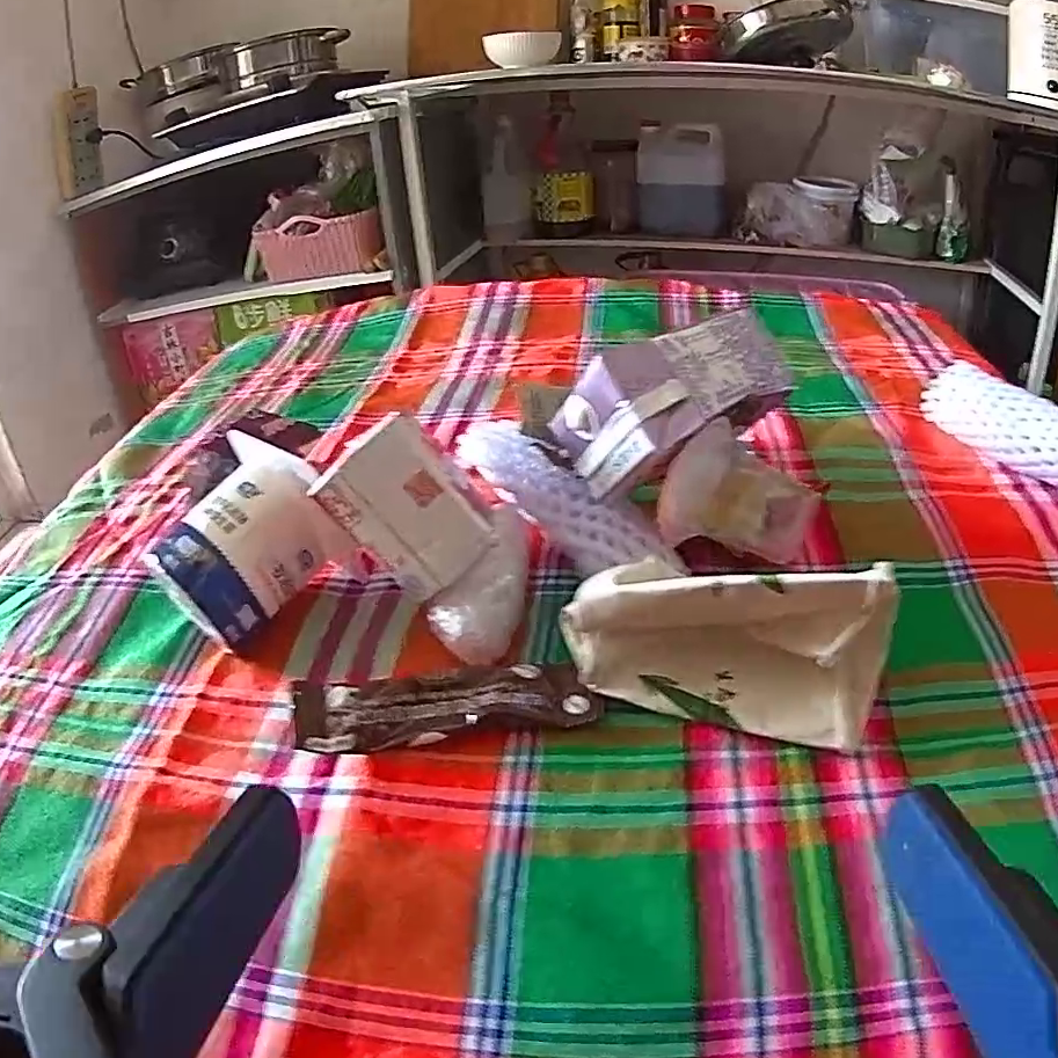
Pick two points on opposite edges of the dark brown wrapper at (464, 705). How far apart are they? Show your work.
True size ≈ 9.1 cm
Edges: (292, 721), (595, 694)
Size in the image = √((595 - 292)² + (721 - 694)²) = 304 px
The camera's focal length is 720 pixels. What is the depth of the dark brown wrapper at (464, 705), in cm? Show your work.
Distance from the camera = focal length × true size / size in the image = 720 × 9.1 / 304 = 21.6 cm
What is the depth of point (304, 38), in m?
0.893
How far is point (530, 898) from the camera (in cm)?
16.5
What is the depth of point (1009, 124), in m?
1.008
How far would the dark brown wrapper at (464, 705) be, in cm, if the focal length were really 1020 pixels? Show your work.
Distance from the camera = focal length × true size / size in the image = 1020 × 9.1 / 304 = 30.5 cm
